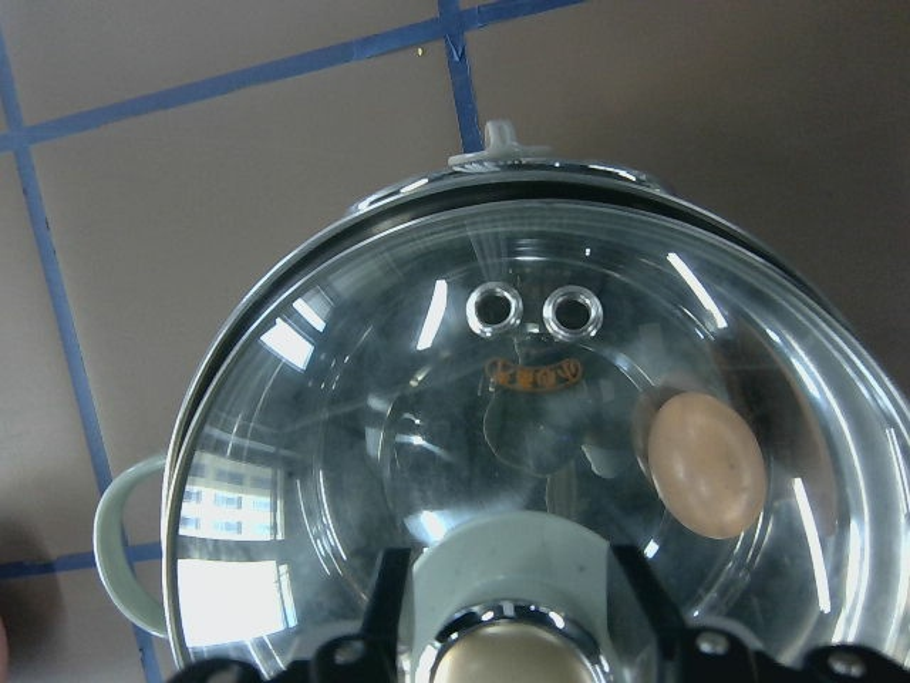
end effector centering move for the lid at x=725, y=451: Right by 8.8 cm / up by 0.9 cm
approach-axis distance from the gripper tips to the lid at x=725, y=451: 8.9 cm
